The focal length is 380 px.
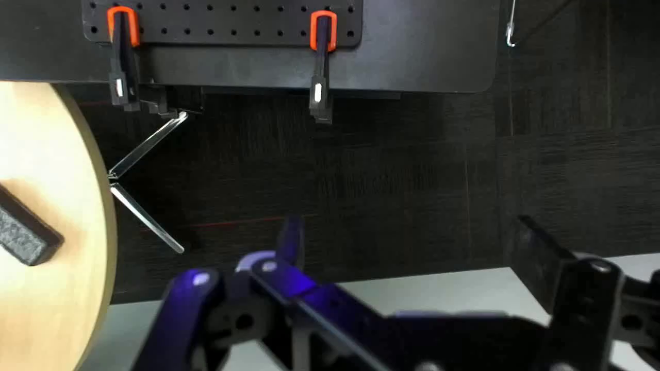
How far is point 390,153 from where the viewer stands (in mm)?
1352

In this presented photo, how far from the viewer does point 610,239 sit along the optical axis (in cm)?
140.0

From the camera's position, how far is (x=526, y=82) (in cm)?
132.1

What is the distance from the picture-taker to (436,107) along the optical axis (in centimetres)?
133.6

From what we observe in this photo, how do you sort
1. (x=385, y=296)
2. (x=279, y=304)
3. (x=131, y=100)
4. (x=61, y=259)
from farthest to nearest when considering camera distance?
(x=385, y=296) > (x=61, y=259) > (x=131, y=100) > (x=279, y=304)

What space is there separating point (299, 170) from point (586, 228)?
1.073 metres

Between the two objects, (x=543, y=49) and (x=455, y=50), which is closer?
(x=455, y=50)

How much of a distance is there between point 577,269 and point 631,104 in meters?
1.596

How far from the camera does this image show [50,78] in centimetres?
42.3

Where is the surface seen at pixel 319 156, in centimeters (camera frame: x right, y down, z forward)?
(-4.8, -10.8, 134.7)

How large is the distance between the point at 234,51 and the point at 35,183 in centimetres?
35.0

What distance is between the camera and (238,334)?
0.115 m

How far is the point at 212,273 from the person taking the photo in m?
0.110

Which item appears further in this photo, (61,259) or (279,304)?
(61,259)

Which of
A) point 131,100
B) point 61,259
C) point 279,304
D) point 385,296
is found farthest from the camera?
point 385,296

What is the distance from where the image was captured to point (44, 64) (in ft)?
1.387

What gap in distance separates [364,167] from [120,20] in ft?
3.348

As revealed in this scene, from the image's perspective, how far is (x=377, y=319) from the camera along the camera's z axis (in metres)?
0.086

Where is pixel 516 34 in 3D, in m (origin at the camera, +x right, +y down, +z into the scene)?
(0.620, -0.517, 1.280)

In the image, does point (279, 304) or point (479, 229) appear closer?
point (279, 304)

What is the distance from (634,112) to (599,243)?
485 mm

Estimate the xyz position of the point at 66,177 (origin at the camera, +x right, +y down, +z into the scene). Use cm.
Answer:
(-36.7, -1.3, 52.1)

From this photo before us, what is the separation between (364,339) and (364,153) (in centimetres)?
128.4
